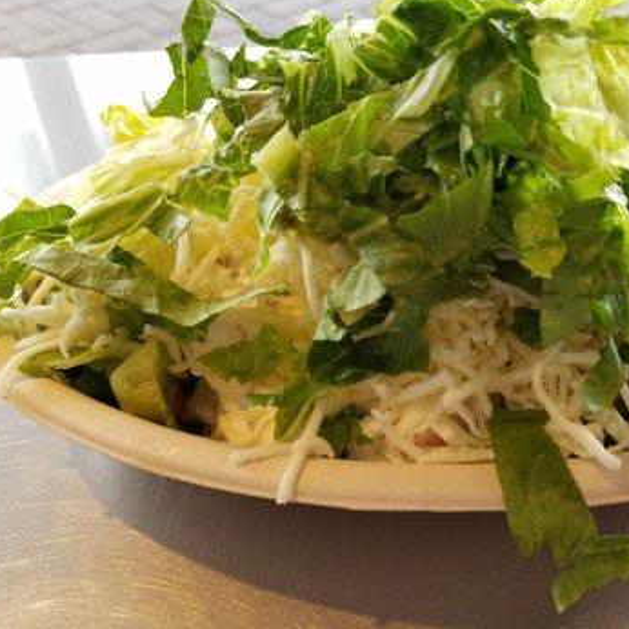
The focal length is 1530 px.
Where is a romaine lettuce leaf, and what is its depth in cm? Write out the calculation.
Location: (555, 509)
Edges: (493, 415), (604, 582)
Size in the image = √((604 - 493)² + (582 - 415)²) = 201 px
True size ≈ 4.3 cm
Depth = focal length × true size / size in the image = 1530 × 4.3 / 201 = 32.7 cm
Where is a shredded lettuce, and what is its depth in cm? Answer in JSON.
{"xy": [429, 226], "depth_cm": 32.5}
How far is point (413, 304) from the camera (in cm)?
33.2
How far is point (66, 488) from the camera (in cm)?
37.7
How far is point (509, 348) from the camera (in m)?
0.349
